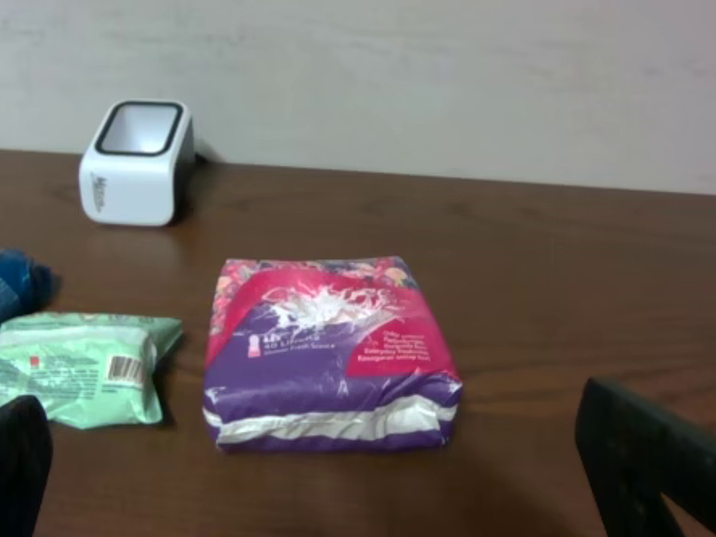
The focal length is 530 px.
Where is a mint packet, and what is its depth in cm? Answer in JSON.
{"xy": [71, 358], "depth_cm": 30.0}
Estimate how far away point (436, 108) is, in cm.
58.2
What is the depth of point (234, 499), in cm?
26.4
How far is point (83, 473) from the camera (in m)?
0.27
